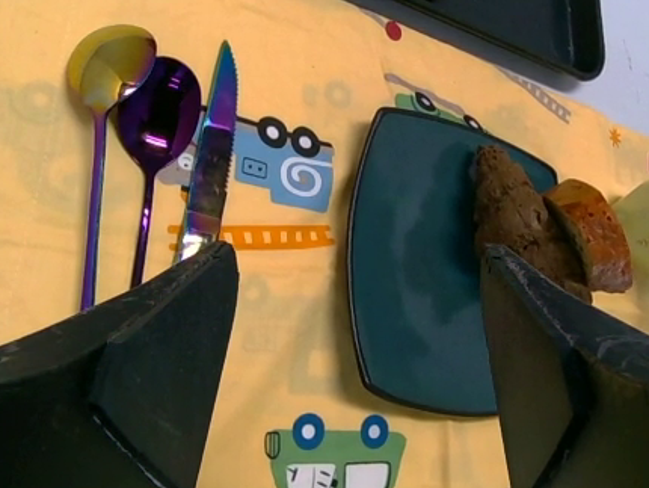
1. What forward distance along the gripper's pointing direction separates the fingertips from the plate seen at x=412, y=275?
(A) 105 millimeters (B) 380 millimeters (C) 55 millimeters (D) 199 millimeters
A
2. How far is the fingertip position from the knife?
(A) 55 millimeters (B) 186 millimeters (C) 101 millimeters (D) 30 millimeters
B
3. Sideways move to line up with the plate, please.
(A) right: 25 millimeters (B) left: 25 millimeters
A
